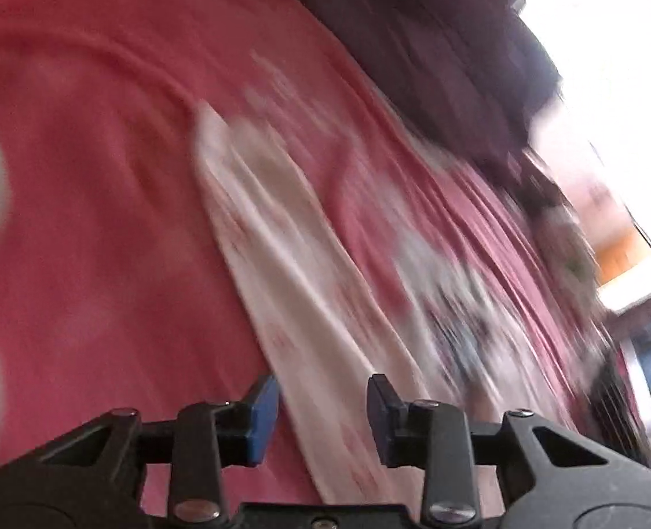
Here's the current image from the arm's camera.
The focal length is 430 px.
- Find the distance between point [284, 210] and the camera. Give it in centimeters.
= 24
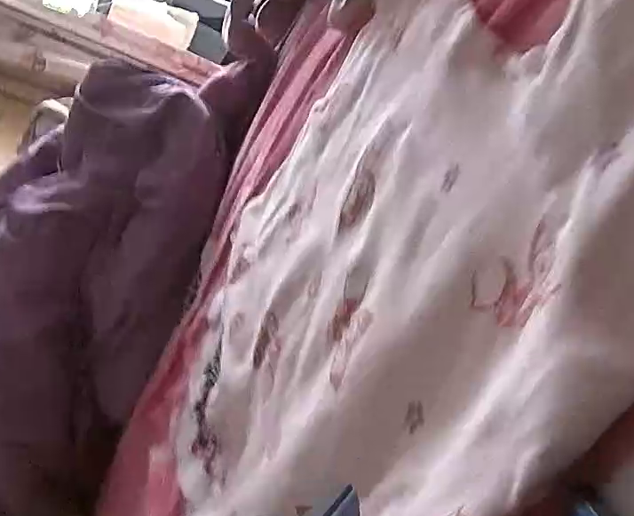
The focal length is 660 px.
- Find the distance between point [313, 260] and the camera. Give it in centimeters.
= 34
